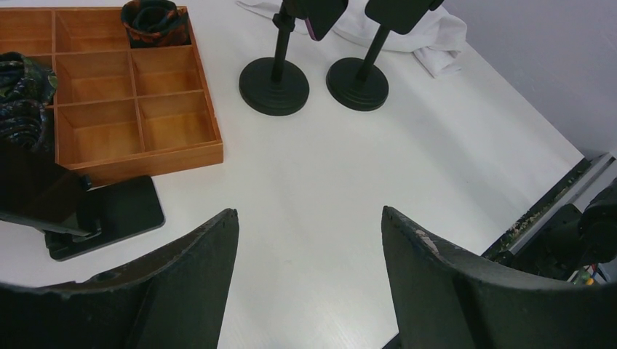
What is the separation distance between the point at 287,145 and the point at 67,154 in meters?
0.269

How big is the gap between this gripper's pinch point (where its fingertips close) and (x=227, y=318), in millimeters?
257

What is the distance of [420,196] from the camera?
47.8 centimetres

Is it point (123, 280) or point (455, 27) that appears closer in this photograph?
point (123, 280)

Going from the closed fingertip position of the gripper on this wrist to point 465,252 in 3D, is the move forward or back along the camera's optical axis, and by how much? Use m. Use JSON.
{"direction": "back", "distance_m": 0.059}

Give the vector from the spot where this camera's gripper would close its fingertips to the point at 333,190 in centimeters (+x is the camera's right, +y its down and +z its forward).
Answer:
(3.0, 0.2, 29.9)

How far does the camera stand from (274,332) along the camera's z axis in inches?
13.74

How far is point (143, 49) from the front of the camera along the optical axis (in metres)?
0.426

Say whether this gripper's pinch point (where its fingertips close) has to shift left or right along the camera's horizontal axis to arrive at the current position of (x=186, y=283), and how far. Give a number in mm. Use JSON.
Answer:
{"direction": "left", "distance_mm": 33}

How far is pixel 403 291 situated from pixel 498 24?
79.2 cm

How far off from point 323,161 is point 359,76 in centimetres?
17.4

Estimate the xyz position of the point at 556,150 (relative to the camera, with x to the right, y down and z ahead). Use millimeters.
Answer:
(468, -49, 600)

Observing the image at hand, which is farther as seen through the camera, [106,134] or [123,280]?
[106,134]

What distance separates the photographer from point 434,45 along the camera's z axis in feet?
2.058

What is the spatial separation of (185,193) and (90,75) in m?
0.223

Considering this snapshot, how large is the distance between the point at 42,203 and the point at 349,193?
339 mm

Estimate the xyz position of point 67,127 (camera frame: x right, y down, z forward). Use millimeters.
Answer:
(-299, -58, 377)

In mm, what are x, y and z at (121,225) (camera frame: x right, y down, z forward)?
(-220, 57, 358)

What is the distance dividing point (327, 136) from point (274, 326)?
0.277 m

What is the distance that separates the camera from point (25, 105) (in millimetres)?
337

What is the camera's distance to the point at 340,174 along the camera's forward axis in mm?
464

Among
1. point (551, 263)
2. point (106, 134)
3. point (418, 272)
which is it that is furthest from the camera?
point (551, 263)

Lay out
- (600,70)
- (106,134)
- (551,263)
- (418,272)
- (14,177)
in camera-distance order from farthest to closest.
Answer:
(600,70), (551,263), (106,134), (14,177), (418,272)

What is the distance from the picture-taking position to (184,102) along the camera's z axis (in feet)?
1.396

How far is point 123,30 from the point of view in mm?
476

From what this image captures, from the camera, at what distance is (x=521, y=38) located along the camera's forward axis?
0.670 metres

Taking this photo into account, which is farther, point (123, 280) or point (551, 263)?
point (551, 263)
